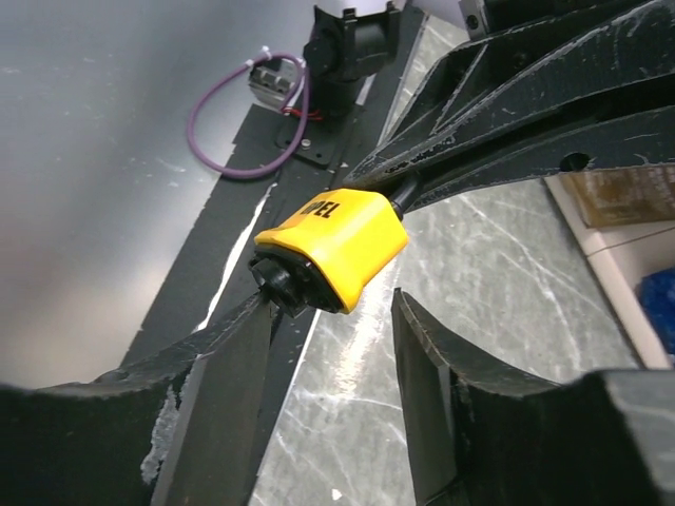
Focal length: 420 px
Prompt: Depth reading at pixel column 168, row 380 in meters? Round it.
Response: 0.07 m

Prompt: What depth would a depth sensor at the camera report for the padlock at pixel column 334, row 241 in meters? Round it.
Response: 0.13 m

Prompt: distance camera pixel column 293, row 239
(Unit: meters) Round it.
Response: 0.13 m

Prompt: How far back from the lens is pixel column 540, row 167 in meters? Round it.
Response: 0.15 m

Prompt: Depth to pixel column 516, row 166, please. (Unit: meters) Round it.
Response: 0.15 m

